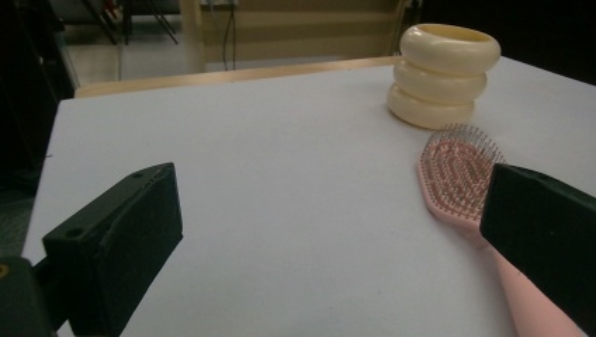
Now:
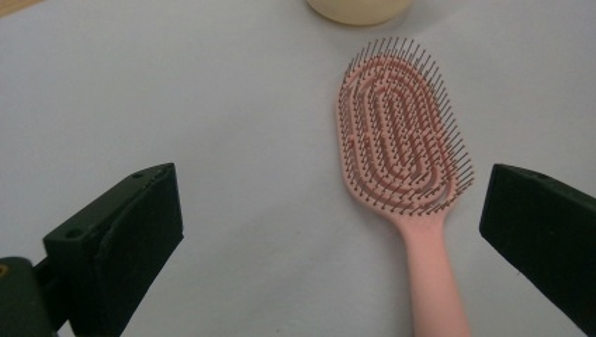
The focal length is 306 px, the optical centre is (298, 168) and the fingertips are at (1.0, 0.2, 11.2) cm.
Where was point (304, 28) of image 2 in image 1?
[390, 123]
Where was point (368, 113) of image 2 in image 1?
[445, 169]
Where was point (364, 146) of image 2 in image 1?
[444, 186]
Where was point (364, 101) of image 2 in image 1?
[441, 163]
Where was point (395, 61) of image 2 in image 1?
[462, 143]
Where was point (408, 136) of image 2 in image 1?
[477, 186]
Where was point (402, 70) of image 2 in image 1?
[468, 149]
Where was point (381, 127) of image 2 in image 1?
[456, 177]
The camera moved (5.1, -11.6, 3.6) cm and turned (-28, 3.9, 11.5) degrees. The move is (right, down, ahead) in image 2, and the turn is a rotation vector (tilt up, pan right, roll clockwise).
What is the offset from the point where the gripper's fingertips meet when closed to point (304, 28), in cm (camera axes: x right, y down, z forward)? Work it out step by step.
Match in image 1: (390, 123)
Lens distortion: small
With the camera's turn undone = (390, 123) rotated by (28, -3.9, -11.5) degrees = (356, -75)
Parallax in y = -75 − 28 = -103 px
Pixels from centre = -75 − 168 = -243 px
Depth = (focal length × move down − pixels from centre × move ahead) / parallax = (306 × (-11.6) − (-243) × 3.6) / (-103) = (-3549.6 − (-874.8)) / (-103) = -2674.8 / (-103) = 26.0 cm
Right of the camera = (x − centre x) × depth / focal length = (304 − 298) × 26.0 / 306 = 0.5 cm
Down from the camera = (y − centre y) × depth / focal length = (28 − 168) × 26.0 / 306 = -11.9 cm
Offset = (right, down, depth) − fingertips = (0.5, -11.9, 26.0) − (1.0, 0.2, 11.2) = (-0.5, -12.1, 14.8) cm
Between the fingers? no
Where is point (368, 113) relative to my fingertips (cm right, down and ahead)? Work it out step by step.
Match in image 1: (445, 169)
Lens distortion: small
With the camera's turn undone = (445, 169) rotated by (28, -3.9, -11.5) degrees = (421, -23)
Parallax in y = -23 − 113 = -136 px
Pixels from centre = -23 − 168 = -191 px
Depth = (focal length × move down − pixels from centre × move ahead) / parallax = (306 × (-11.6) − (-191) × 3.6) / (-136) = (-3549.6 − (-687.6)) / (-136) = -2862 / (-136) = 21.0 cm
Right of the camera = (x − centre x) × depth / focal length = (368 − 298) × 21.0 / 306 = 4.8 cm
Down from the camera = (y − centre y) × depth / focal length = (113 − 168) × 21.0 / 306 = -3.8 cm
Offset = (right, down, depth) − fingertips = (4.8, -3.8, 21.0) − (1.0, 0.2, 11.2) = (3.8, -4.0, 9.8) cm
Between the fingers? no
